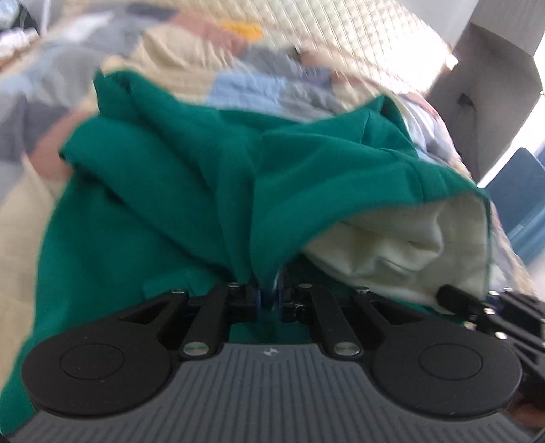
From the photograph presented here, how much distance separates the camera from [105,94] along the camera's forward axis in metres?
0.251

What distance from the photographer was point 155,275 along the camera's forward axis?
7.66 inches

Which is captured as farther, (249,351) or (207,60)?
(207,60)

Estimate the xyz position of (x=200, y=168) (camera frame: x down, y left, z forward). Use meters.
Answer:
(-0.043, 0.069, 0.228)

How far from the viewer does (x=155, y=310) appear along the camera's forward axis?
8.2 cm

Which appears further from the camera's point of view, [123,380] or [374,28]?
[374,28]

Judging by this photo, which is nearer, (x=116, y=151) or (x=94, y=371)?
(x=94, y=371)

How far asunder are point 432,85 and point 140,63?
55.54 inches

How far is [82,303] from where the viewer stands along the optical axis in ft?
0.457

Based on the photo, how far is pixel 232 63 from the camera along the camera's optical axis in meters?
0.542

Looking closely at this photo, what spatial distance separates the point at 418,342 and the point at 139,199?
9.22 inches

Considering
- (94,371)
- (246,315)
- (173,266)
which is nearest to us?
(94,371)

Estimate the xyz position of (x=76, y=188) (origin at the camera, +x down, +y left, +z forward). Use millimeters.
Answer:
(-26, 201, 202)

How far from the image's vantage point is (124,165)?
21.6cm

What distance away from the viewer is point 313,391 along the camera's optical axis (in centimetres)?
4.6

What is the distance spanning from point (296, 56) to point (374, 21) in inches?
15.84

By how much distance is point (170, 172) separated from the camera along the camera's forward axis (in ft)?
0.752

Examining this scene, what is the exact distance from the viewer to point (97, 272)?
0.168 metres

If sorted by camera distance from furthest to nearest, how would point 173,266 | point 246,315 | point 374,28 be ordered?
point 374,28, point 173,266, point 246,315

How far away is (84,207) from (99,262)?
0.064m

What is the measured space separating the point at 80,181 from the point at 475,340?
1.025 feet

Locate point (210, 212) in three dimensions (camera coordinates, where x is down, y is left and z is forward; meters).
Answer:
(-0.002, 0.056, 0.220)

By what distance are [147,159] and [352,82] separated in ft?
2.275
